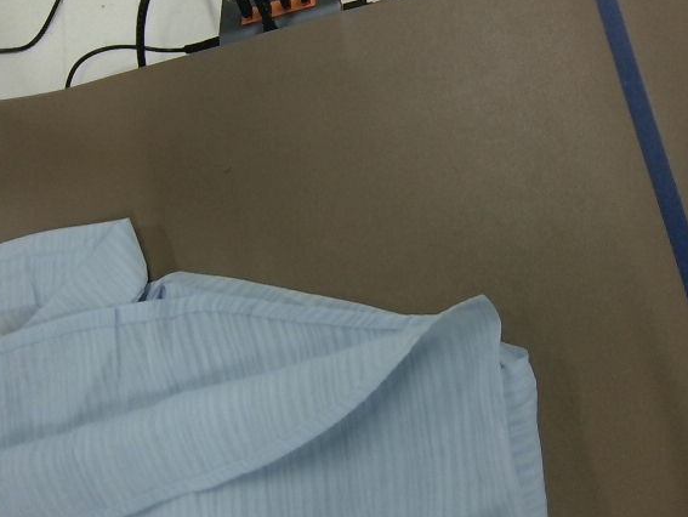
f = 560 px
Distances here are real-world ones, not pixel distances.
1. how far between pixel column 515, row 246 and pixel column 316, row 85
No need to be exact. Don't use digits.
fourteen centimetres
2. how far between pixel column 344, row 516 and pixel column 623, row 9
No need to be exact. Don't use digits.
twenty-nine centimetres
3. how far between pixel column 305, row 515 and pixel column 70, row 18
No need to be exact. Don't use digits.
forty-seven centimetres
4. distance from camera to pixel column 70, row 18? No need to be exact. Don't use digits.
fifty centimetres
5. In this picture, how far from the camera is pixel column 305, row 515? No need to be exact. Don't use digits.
twenty-six centimetres
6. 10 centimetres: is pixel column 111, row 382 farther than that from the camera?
yes
